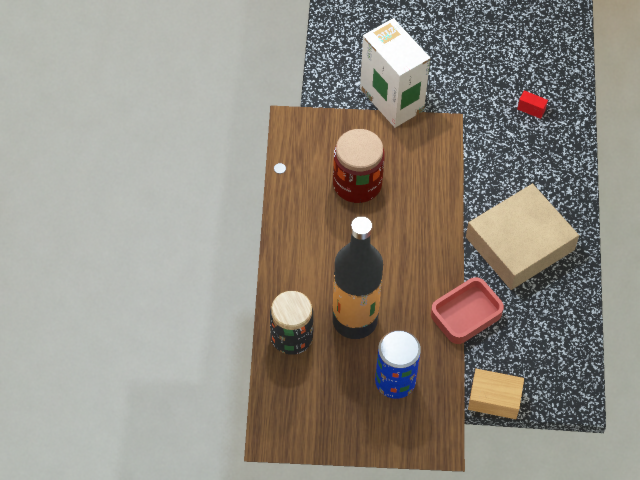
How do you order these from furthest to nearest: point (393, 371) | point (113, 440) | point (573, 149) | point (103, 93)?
point (103, 93)
point (113, 440)
point (573, 149)
point (393, 371)

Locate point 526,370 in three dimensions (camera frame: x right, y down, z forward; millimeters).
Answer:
(338, 214, 2503)

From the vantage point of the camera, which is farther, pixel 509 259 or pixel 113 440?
pixel 113 440

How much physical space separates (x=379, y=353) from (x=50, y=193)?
5.200 ft

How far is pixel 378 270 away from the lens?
7.775 ft

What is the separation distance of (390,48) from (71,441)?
4.239ft

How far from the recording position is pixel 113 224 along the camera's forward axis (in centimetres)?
370.3

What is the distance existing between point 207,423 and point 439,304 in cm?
105.0

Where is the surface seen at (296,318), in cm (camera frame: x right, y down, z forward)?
(-3.7, 12.5, 242.9)

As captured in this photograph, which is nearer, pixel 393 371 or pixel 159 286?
pixel 393 371

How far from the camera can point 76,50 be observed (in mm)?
3970

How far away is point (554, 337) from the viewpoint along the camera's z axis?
2535mm

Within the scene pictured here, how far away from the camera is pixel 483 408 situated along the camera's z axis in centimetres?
245.0

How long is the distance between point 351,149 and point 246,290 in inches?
43.01

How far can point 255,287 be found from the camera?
3.619m

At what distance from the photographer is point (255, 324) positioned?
2.537 meters

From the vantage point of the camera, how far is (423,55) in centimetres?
263.0
